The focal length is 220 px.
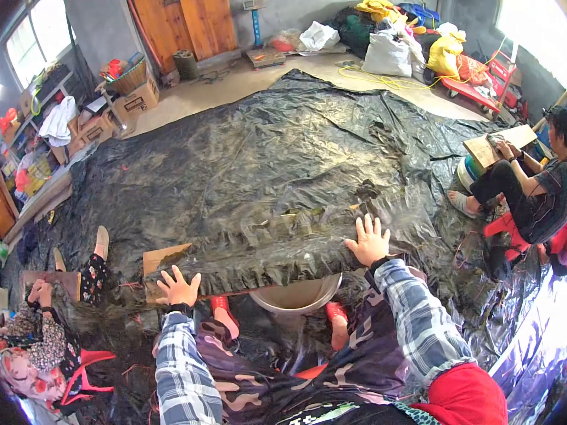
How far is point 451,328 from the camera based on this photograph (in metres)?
0.240

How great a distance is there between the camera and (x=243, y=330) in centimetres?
81.2

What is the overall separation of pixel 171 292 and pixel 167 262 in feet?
0.383

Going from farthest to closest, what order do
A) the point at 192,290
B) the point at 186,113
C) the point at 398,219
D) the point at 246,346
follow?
1. the point at 186,113
2. the point at 246,346
3. the point at 398,219
4. the point at 192,290

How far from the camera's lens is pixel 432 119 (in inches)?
54.68

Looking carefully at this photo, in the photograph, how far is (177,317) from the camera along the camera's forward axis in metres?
0.379

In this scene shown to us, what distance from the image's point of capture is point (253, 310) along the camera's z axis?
86.4 cm

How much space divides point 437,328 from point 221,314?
750 mm

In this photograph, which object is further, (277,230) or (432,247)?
(432,247)

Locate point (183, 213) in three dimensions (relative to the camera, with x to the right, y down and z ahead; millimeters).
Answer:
(-533, 8, 1076)

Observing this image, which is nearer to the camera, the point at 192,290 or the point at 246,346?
the point at 192,290

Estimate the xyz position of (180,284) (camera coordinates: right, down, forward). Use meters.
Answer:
(-0.271, 0.189, 0.509)

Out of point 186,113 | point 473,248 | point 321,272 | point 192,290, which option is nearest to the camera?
point 192,290

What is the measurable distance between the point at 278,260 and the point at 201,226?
0.609 meters

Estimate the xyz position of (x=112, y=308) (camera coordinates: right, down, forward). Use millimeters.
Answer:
(-778, 439, 686)

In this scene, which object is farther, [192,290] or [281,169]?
[281,169]

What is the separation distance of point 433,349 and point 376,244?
0.315 metres

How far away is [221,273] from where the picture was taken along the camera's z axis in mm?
548

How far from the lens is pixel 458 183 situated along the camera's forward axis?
1.099m

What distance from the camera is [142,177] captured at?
1.237 m

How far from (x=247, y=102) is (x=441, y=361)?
177.3cm

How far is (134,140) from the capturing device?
145.5 cm

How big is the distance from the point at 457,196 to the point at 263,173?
1169 mm
